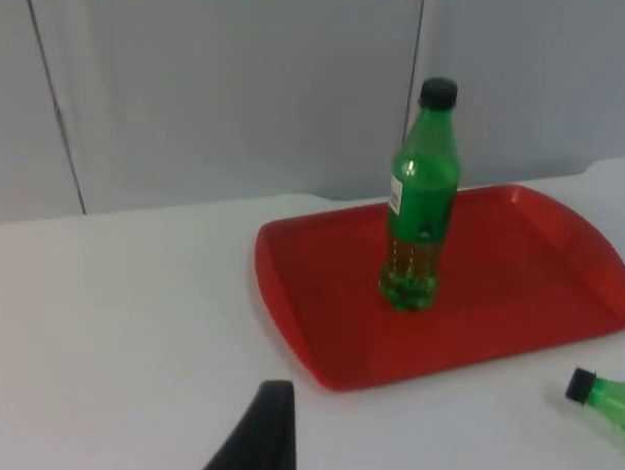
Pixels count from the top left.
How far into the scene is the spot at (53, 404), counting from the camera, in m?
From the lens, the spot at (53, 404) is about 0.543 meters away.
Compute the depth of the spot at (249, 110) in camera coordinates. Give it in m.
In camera coordinates, the spot at (249, 110) has a depth of 0.707 meters.
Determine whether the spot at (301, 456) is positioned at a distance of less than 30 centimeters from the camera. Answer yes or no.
no
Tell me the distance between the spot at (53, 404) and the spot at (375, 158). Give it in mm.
The distance from the spot at (53, 404) to the spot at (375, 158) is 462 millimeters.
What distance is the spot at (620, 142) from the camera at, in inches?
The spot at (620, 142) sits 34.7 inches from the camera.
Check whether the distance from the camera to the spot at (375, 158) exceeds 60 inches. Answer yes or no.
no
